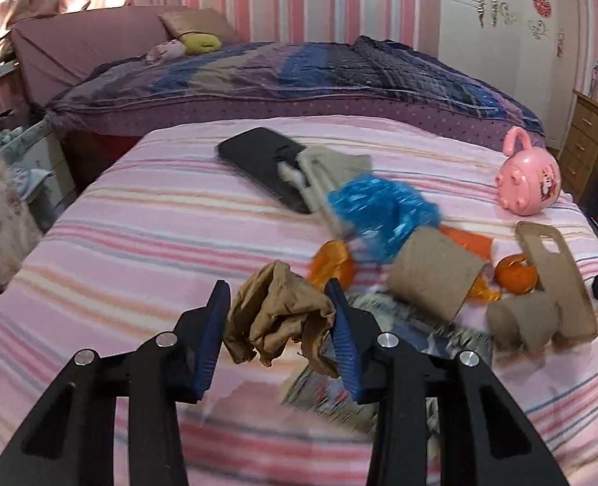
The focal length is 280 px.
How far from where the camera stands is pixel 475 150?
345 mm

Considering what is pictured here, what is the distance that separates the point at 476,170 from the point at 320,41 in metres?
2.505

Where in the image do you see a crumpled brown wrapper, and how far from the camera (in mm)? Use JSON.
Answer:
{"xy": [278, 320], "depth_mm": 101}

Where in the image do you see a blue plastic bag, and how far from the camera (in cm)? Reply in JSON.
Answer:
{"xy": [381, 211], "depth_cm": 18.2}

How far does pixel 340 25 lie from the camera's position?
1.984 metres

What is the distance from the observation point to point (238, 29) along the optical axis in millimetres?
2081

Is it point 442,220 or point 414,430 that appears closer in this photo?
point 414,430

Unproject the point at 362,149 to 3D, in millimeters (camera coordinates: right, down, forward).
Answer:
(79, -113, 327)

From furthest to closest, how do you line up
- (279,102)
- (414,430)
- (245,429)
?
(279,102), (245,429), (414,430)

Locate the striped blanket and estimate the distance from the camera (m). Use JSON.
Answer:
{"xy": [139, 247], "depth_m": 0.209}

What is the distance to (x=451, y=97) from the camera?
0.690m

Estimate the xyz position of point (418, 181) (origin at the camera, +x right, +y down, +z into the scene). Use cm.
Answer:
(13.4, -6.6, 29.0)

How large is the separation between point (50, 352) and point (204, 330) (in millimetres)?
157

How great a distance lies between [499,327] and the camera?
5.99 inches

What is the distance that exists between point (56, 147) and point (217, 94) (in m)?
0.856

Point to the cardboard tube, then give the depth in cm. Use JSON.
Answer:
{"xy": [436, 275], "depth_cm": 15.5}

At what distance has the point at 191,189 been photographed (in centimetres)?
27.0

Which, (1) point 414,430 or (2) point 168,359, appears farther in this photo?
(2) point 168,359

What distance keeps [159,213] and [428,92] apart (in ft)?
2.661

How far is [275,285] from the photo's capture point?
0.348 ft

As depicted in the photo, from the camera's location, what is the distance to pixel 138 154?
1.093 feet
